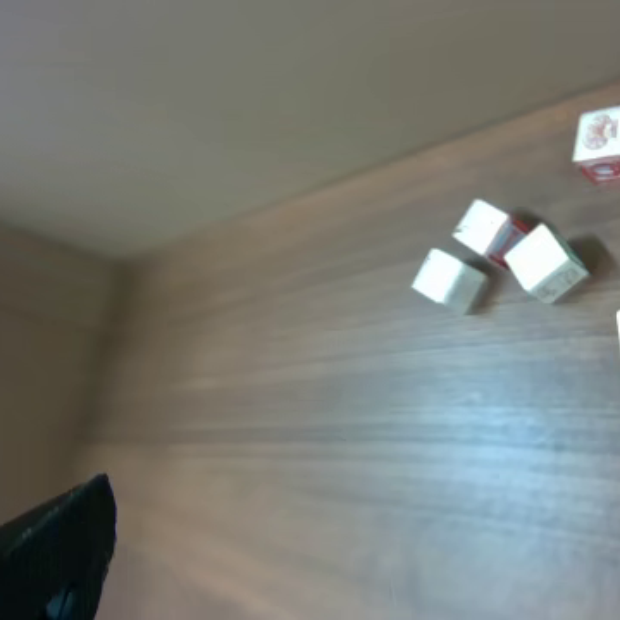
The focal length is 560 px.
<question>If you stood in front of the camera looking at it, would the J-printed end cube at (613,135) be on your right?</question>
<answer>no</answer>
<question>An instruction says 'move ___ from the mostly plain white cube at (448,283) to reach the J-printed end cube at (613,135)' in the camera's view. Which word would make it wrong, right or left?</question>
<answer>left</answer>
<question>If this photo were cut into a left photo and a right photo, which one, left or right, would the mostly plain white cube at (448,283) mostly be missing from?</question>
<answer>left</answer>
